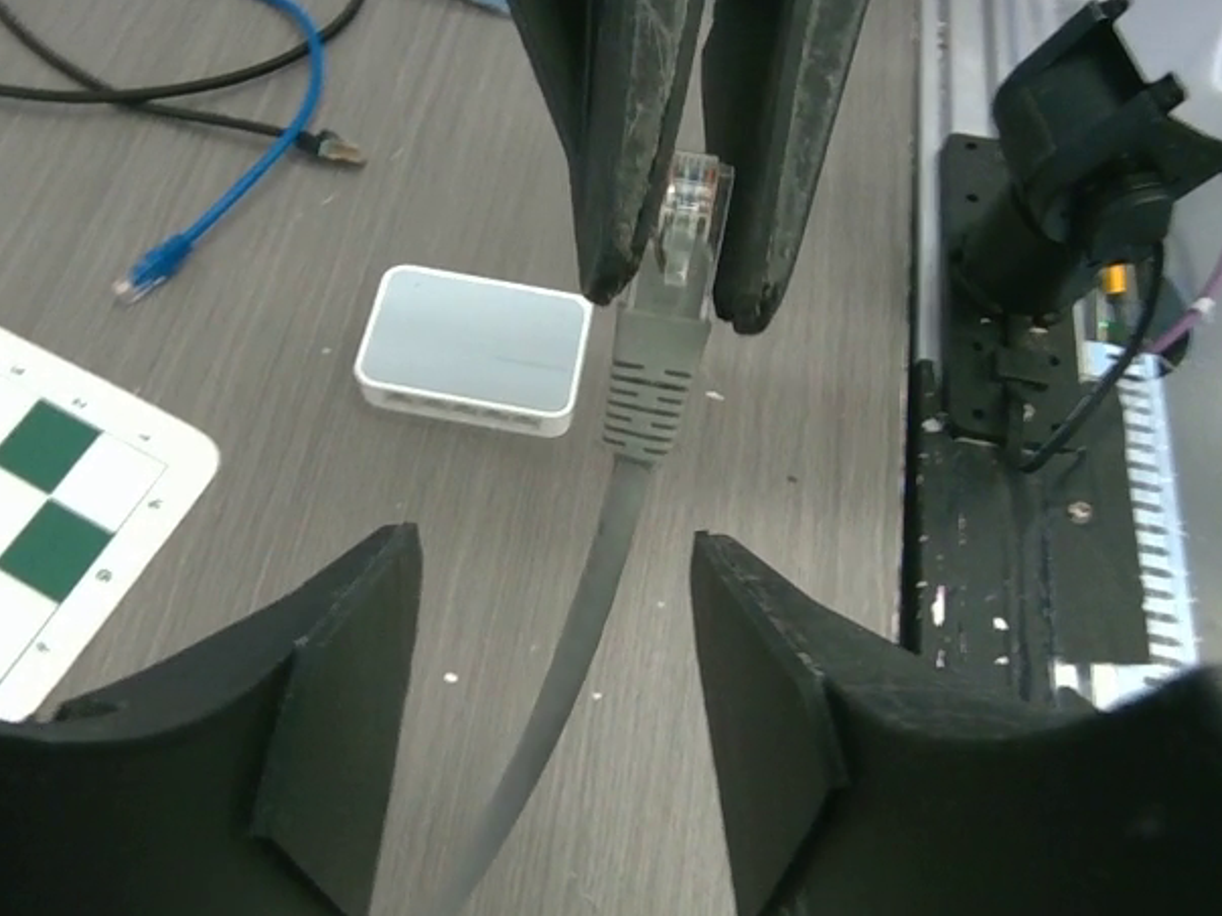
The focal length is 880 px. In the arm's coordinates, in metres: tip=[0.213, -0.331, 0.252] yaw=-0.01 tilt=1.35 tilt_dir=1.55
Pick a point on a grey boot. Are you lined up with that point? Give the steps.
Grey boot: at (653, 373)
Spot straight below the gripper: (534, 750)
Error right in the image ~ 0.014 m
Error up in the image ~ 0.012 m
Image right, in the arm's axes = (cos(yaw), sin(yaw)) = (cos(-0.01), sin(-0.01)) = (1.000, -0.010)
Image up, in the arm's axes = (-sin(yaw), cos(yaw)) = (0.010, 1.000)
Move = error right * image right + error up * image up = 0.014 * (1.000, -0.010) + 0.012 * (0.010, 1.000) = (0.014, 0.012) m
Target = tip + move = (0.213, -0.331) + (0.014, 0.012) = (0.227, -0.319) m
Length of the move = sqrt(0.014**2 + 0.012**2) = 0.018 m
Lined up (within 0.02 m)? 0.018 < 0.02, so yes
